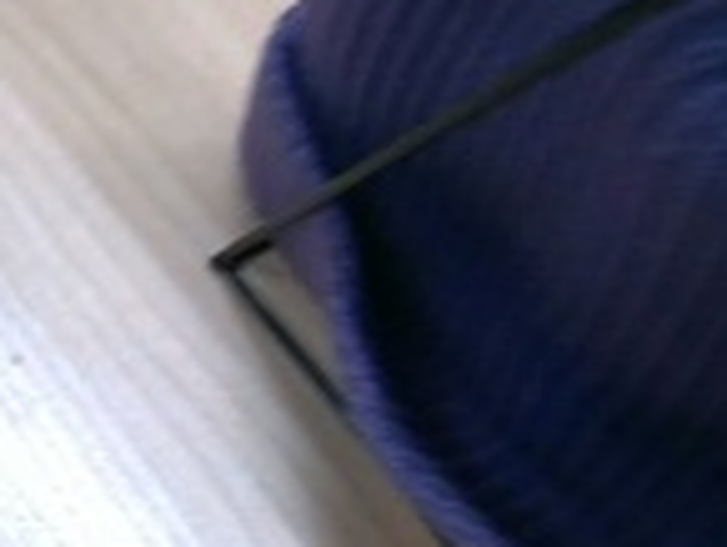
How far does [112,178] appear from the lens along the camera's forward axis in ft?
0.955

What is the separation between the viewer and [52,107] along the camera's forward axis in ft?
0.989

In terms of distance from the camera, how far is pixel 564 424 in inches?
8.71

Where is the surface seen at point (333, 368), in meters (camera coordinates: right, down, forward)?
(-0.008, 0.023, 0.270)

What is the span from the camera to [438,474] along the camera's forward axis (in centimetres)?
22.3

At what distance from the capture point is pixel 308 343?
27.3cm

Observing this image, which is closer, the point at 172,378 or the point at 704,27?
the point at 704,27

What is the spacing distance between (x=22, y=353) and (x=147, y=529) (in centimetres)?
5.4

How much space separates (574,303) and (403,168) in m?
0.046

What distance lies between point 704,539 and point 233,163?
0.158m

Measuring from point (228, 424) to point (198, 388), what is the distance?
12mm

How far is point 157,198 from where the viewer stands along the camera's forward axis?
29.0 cm

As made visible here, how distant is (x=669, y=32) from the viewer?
0.504ft

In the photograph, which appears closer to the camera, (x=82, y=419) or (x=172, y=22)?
(x=82, y=419)

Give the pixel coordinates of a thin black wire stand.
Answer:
(594, 32)

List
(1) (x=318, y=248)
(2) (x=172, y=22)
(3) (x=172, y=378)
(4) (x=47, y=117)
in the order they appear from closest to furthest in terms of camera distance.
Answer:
(1) (x=318, y=248) < (3) (x=172, y=378) < (4) (x=47, y=117) < (2) (x=172, y=22)

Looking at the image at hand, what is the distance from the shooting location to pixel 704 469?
0.199 metres

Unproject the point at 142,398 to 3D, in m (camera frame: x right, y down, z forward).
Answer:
(-0.053, 0.030, 0.254)
